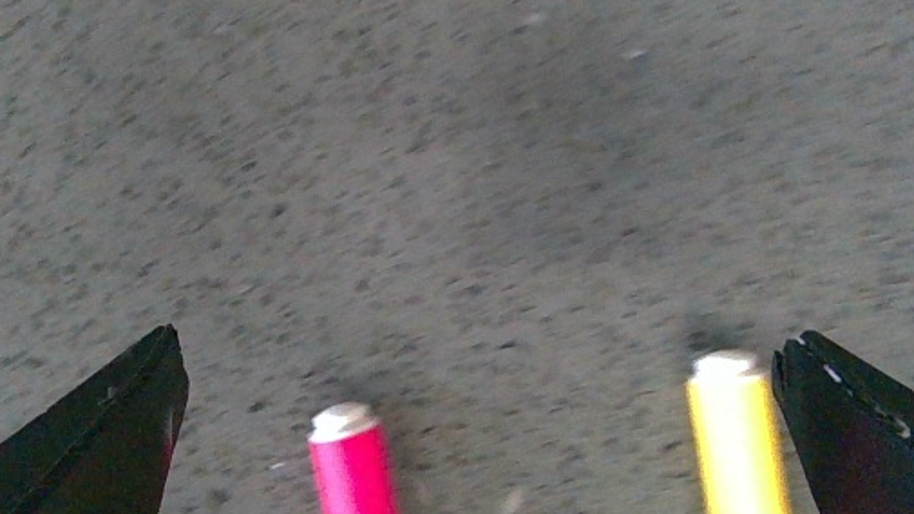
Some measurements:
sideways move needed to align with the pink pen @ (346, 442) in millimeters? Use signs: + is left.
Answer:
+21
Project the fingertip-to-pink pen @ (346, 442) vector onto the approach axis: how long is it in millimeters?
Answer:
27
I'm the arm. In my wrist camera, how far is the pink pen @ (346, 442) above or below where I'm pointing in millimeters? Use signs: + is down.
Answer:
+50
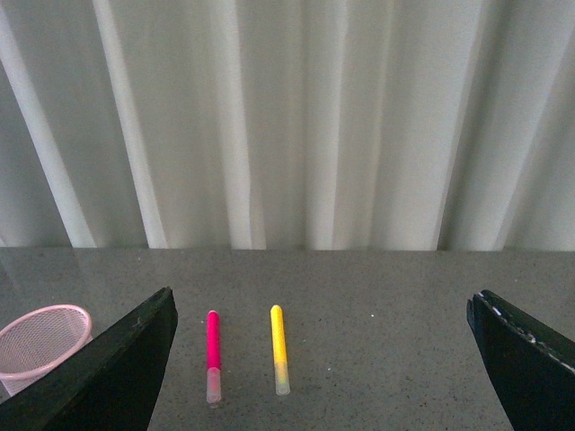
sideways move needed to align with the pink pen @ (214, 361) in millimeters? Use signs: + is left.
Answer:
+96
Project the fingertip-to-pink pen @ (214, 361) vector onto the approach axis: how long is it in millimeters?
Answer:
207
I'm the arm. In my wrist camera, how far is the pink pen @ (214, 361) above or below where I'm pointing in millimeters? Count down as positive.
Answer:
+289
